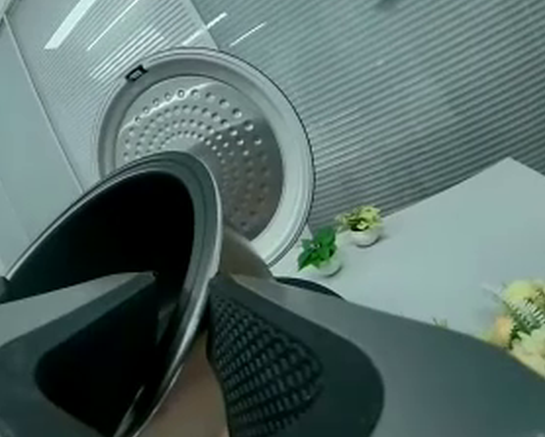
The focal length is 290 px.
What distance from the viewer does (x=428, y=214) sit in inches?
26.37

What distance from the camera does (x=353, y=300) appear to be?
56.4 cm

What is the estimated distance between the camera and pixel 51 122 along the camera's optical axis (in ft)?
4.191

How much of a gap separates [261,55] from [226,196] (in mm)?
738

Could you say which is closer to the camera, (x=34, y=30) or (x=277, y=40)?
(x=277, y=40)

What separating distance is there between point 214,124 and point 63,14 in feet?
4.545

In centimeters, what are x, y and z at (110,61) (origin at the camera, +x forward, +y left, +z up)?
(100.2, 67.2, 65.2)

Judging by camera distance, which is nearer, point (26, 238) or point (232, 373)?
point (232, 373)

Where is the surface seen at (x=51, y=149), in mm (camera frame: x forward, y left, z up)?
(1374, 1266, 340)

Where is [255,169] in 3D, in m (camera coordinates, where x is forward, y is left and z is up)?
(0.306, 0.016, 0.049)

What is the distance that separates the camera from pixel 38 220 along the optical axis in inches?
69.48

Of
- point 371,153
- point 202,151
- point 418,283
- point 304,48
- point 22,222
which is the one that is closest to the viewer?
point 202,151

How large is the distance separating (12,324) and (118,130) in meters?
0.313

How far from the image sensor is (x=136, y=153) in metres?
0.324

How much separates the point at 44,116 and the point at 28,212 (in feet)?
3.071

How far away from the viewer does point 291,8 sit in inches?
30.54

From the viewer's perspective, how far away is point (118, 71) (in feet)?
3.337

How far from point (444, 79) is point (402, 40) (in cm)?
16.5

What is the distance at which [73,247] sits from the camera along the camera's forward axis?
18.2cm

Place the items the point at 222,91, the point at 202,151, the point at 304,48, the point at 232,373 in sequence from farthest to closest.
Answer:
the point at 304,48, the point at 202,151, the point at 222,91, the point at 232,373

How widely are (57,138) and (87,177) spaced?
0.302 meters

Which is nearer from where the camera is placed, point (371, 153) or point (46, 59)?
point (371, 153)

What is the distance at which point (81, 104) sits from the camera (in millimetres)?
1159
